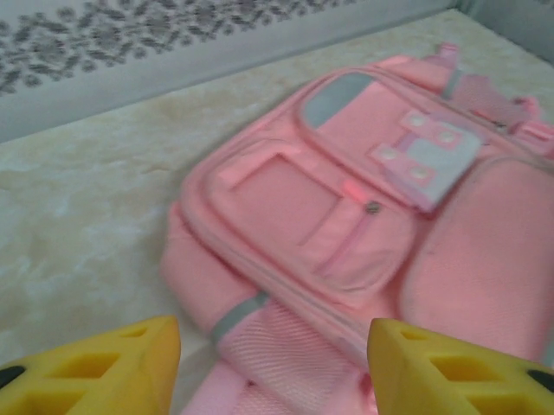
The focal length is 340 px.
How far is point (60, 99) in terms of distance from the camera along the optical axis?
387 mm

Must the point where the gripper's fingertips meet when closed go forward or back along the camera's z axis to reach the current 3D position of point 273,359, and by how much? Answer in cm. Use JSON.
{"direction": "forward", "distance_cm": 11.4}

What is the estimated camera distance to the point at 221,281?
9.29 inches

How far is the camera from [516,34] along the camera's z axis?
0.604 metres

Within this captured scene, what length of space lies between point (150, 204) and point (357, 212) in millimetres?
194

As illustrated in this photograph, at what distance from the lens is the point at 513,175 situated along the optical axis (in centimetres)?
30.2

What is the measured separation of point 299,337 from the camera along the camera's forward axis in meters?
0.217

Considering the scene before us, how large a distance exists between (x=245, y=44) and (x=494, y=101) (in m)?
0.318

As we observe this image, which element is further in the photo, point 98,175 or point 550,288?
point 98,175

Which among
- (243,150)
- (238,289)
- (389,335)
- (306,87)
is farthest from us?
(306,87)

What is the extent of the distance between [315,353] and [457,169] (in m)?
0.219

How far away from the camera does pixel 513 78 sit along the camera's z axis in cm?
49.0

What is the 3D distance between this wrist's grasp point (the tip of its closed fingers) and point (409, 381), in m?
0.037

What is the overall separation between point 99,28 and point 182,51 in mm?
99

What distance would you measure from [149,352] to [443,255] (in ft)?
0.769

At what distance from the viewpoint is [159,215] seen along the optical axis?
32.2cm

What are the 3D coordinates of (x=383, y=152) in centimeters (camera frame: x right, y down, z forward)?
(10.6, -5.5, 32.3)

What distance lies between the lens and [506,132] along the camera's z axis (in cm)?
34.5

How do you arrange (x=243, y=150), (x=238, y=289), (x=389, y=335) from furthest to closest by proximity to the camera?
1. (x=243, y=150)
2. (x=238, y=289)
3. (x=389, y=335)

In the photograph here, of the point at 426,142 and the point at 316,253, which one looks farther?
the point at 426,142

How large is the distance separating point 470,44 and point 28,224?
649 millimetres

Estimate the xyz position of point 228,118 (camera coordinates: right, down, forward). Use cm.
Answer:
(-5.0, -11.0, 40.6)

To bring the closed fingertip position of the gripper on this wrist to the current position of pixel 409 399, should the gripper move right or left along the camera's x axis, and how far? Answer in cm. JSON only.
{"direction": "right", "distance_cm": 2.7}

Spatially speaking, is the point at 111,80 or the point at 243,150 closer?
the point at 243,150

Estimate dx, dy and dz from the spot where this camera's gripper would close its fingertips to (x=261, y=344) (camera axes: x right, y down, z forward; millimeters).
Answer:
(-7, 50, 119)

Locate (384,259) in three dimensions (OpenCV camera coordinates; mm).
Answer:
(84, 36, 251)

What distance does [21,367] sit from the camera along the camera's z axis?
6.5 centimetres
